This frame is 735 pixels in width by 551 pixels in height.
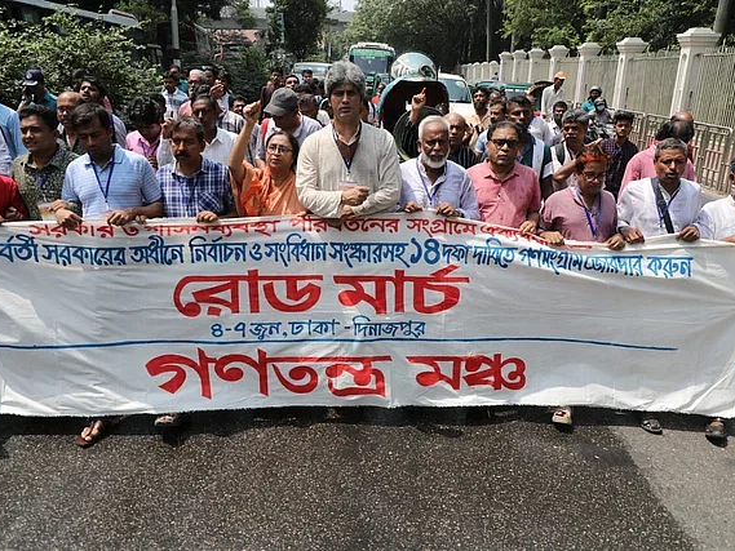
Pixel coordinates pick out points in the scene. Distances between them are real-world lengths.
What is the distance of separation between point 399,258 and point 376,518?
1390mm

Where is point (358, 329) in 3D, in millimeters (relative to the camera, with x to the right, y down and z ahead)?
(-53, 312, 3670)

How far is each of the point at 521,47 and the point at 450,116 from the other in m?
40.3

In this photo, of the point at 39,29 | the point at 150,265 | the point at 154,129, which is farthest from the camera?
the point at 39,29

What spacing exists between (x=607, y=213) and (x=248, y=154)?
290cm

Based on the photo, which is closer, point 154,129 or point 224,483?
point 224,483

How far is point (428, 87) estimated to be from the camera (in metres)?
10.5

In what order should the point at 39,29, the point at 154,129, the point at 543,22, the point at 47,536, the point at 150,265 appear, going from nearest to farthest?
the point at 47,536 → the point at 150,265 → the point at 154,129 → the point at 39,29 → the point at 543,22

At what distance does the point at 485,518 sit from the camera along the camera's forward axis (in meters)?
2.94

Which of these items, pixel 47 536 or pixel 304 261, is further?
pixel 304 261

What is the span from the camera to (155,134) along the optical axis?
5711mm

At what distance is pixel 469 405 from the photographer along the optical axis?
3.76 meters

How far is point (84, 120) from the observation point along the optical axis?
3.45m

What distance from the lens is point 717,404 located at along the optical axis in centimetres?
376

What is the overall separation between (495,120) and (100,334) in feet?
15.0

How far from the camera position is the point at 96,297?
11.6 ft

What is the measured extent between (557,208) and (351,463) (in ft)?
6.28

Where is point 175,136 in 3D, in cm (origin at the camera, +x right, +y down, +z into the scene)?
(-108, -78, 357)

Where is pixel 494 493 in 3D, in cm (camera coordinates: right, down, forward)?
(61, 106, 311)

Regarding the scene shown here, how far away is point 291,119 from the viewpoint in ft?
15.0

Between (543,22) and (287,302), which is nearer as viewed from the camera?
(287,302)

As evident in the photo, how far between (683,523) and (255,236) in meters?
2.53

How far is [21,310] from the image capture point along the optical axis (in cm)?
351
